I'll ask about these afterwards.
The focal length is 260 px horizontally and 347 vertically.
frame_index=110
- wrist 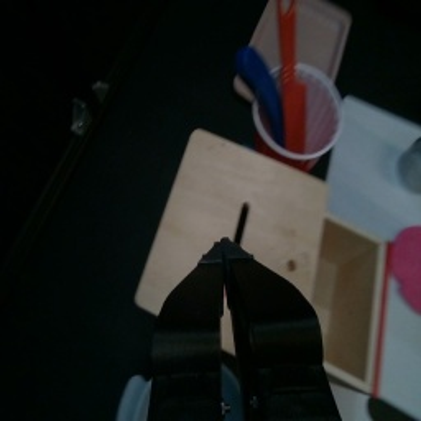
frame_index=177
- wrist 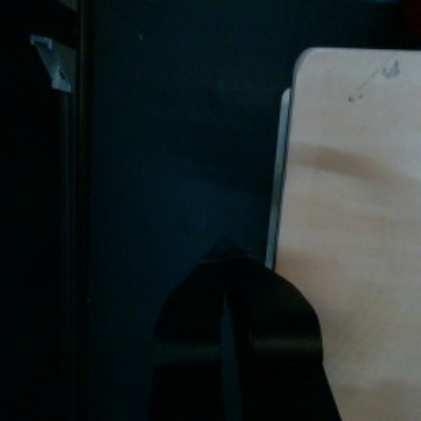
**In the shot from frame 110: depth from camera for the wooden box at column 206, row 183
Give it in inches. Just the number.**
10.3

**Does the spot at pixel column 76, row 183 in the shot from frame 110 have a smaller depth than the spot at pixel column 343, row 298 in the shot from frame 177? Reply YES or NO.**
NO.

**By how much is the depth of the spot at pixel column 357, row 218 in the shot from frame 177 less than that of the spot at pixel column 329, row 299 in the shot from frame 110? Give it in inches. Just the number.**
7.8

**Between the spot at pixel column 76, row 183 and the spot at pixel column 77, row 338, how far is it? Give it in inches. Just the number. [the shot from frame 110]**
6.6

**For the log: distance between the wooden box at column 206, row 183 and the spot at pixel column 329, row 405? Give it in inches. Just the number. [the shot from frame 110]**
8.1

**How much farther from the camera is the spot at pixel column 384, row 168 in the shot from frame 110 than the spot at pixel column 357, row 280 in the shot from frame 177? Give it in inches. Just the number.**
9.7

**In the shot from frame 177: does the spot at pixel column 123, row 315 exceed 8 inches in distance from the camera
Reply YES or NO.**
YES.

